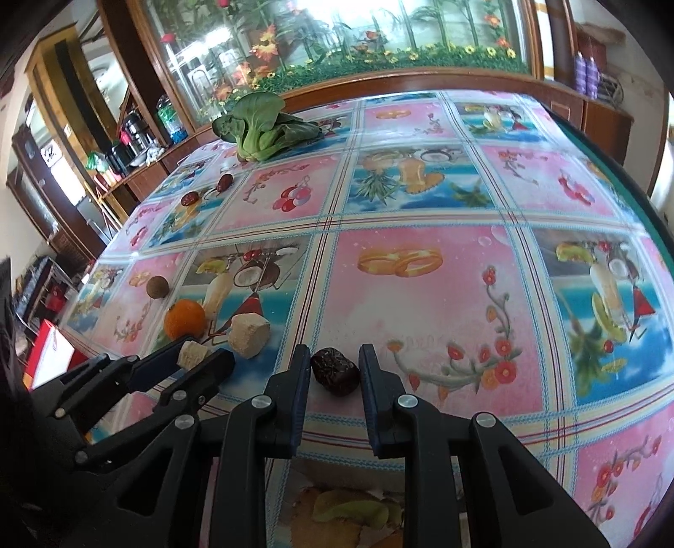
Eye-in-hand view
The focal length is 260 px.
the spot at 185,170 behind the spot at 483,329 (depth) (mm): 334
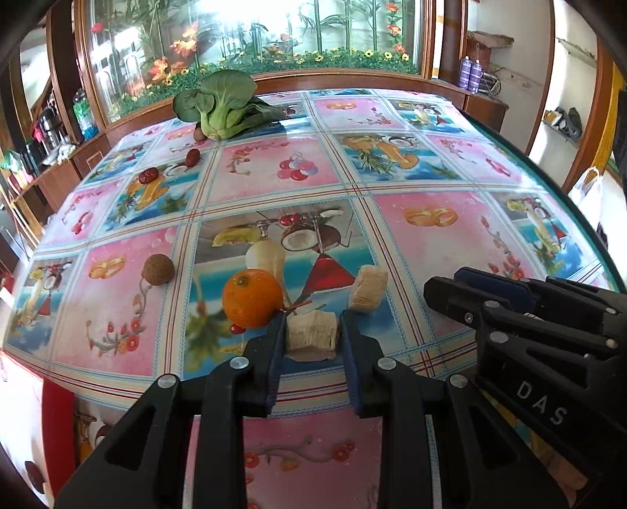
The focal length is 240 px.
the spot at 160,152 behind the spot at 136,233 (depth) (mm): 121
